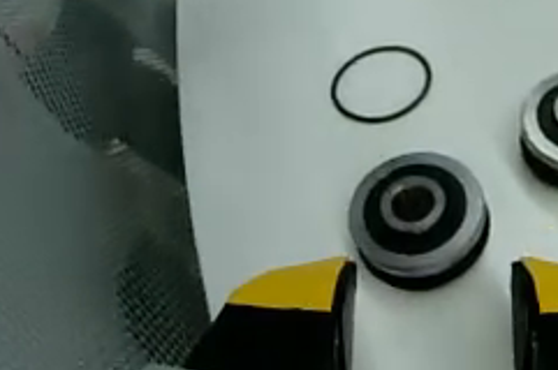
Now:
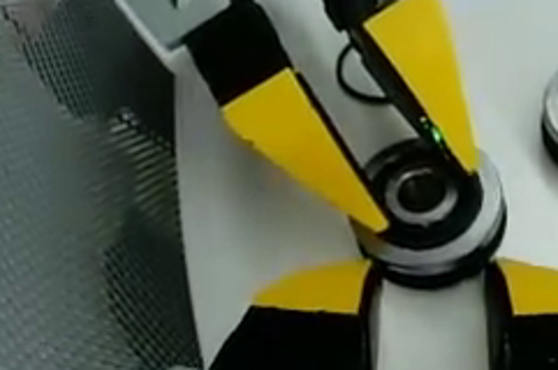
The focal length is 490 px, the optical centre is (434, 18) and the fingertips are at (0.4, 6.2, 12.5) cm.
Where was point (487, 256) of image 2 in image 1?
[475, 259]
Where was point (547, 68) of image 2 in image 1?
[524, 84]
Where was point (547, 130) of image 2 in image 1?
[524, 142]
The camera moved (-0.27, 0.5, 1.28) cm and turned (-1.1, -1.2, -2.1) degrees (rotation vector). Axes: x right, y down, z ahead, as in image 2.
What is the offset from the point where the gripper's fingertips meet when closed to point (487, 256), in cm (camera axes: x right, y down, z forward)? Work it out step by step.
Same point in image 1: (475, 259)
Lens distortion: too large to triangulate
Depth ≈ 11.7 cm
Right of the camera ≈ 1.4 cm
Down from the camera ≈ 6.2 cm
From the fingertips = (right, down, depth) - fingertips = (1.4, 6.2, 11.7) - (0.4, 6.2, 12.5) = (1.0, 0.0, -0.8) cm
Between the fingers? yes
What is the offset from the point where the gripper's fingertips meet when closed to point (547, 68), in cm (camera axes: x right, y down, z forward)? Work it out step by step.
Same point in image 1: (524, 84)
Lens distortion: small
Without the rotation = (524, 84) rotated by (1.1, 1.2, 2.1) degrees = (532, 78)
Shift in x = 532 - 547 = -15 px
Pixels from centre = 532 - 434 = 98 px
Depth = (focal length × move right - pixels from centre × move ahead) / shift = (490 × (-0.27) - 98 × 1.28) / (-15) = (-132.3 - 125.44) / (-15) = -257.74 / (-15) = 17.2 cm
Right of the camera = (x - centre x) × depth / focal length = (547 - 434) × 17.2 / 490 = 4.0 cm
Down from the camera = (y - centre y) × depth / focal length = (68 - 18) × 17.2 / 490 = 1.8 cm
From the fingertips = (right, down, depth) - fingertips = (4.0, 1.8, 17.2) - (0.4, 6.2, 12.5) = (3.6, -4.4, 4.7) cm
Between the fingers? no
